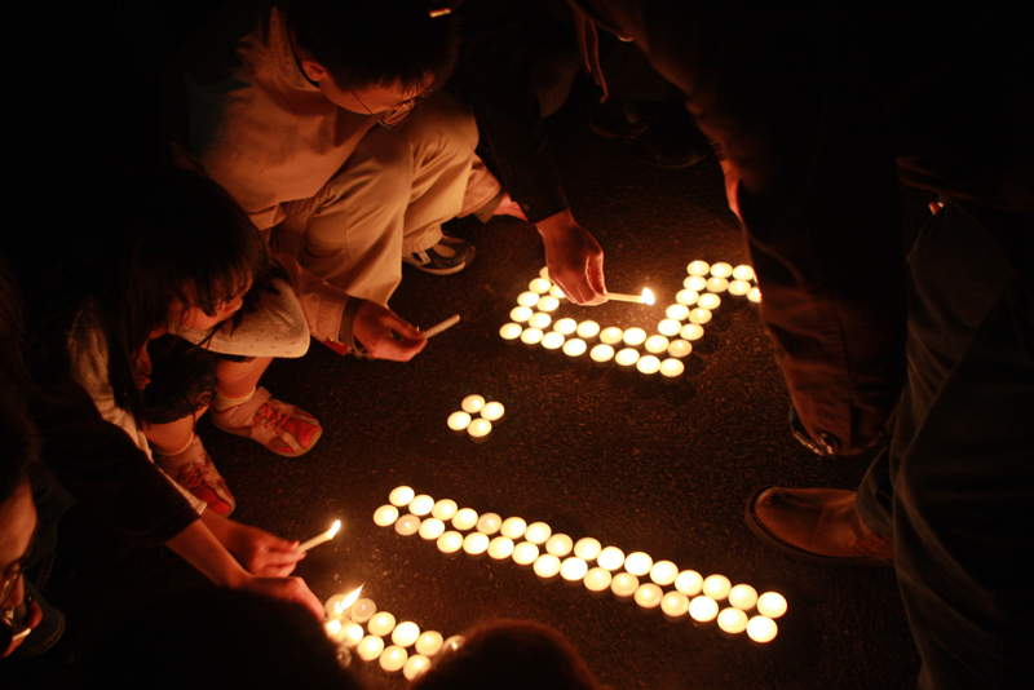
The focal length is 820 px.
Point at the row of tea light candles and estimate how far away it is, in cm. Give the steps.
Pixel: (583, 556)
Edge pixels: (381, 505), (781, 614)
Size in the image = sqrt((781 - 381)^2 + (614 - 505)^2) = 415 px
Real size: about 57.9 cm
Distance from the camera = focal length * real size / size in the image = 820 * 57.9 / 415 = 114.4 cm
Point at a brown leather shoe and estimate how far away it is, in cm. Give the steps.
Pixel: (817, 527)
Edge pixels: (747, 503), (893, 553)
Size in the image = sqrt((893 - 747)^2 + (553 - 503)^2) = 154 px
Real size: about 20.9 cm
Distance from the camera = focal length * real size / size in the image = 820 * 20.9 / 154 = 111.3 cm
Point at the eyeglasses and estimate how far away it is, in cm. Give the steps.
Pixel: (390, 114)
Edge pixels: (348, 91), (410, 113)
Size in the image = sqrt((410 - 348)^2 + (113 - 91)^2) = 66 px
Real size: about 9.5 cm
Distance from the camera = focal length * real size / size in the image = 820 * 9.5 / 66 = 118.0 cm
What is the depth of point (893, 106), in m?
0.651
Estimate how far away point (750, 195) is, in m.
0.717
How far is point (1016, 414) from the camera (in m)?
0.693
